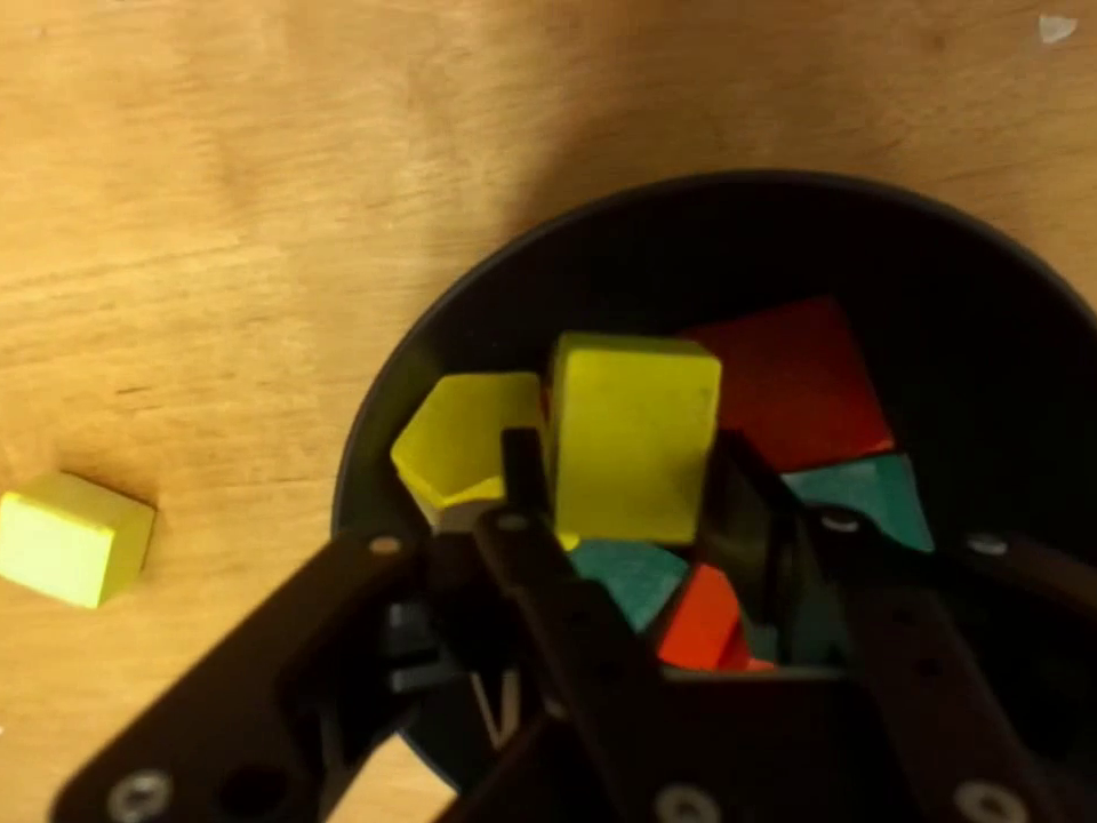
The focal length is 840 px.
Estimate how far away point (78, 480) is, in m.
0.26
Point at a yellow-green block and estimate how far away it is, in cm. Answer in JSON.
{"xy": [635, 384], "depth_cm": 15.9}
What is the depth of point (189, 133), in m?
0.23
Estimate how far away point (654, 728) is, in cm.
7.6
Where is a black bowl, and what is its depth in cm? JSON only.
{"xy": [1011, 398], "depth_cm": 18.6}
